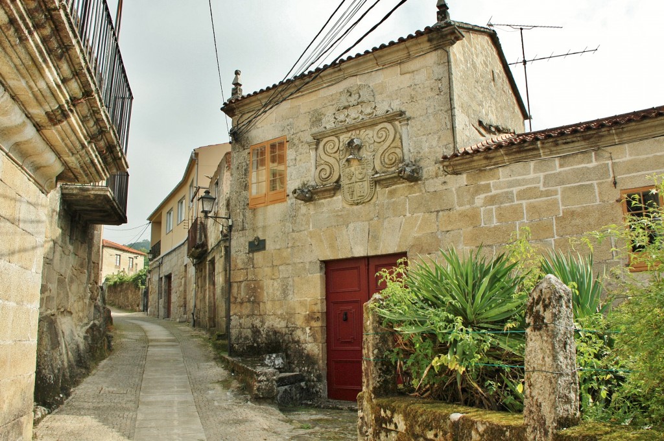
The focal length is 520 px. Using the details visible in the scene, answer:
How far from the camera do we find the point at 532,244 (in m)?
6.70

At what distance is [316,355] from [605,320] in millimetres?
6327

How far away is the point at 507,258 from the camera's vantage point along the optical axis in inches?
146

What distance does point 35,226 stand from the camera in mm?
3436

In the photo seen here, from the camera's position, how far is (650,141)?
6254 mm

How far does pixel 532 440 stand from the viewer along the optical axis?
2654mm

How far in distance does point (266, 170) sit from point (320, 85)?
1.91 metres

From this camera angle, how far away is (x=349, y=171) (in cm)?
880

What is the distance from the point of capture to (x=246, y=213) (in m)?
10.2

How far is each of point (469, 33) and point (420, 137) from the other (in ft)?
7.74

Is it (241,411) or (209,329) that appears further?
(209,329)

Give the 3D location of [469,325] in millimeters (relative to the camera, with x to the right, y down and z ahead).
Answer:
(912, 697, 3480)

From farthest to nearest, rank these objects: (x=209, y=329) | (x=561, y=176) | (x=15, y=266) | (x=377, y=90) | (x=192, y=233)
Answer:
(x=192, y=233), (x=209, y=329), (x=377, y=90), (x=561, y=176), (x=15, y=266)

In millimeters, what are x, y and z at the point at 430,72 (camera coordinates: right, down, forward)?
(1563, -2343, 8273)

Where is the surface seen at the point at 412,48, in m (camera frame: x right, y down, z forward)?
(1.29, -2.77, 8.45)

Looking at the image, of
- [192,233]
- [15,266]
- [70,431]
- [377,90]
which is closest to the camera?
[15,266]

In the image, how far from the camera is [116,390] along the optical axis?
7.59 metres

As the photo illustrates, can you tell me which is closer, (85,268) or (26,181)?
(26,181)

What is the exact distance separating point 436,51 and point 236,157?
4.54m

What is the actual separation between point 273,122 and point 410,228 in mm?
3748

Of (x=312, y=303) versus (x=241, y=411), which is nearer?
(x=241, y=411)

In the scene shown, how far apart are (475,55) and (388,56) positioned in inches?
65.8

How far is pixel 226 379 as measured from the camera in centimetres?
880
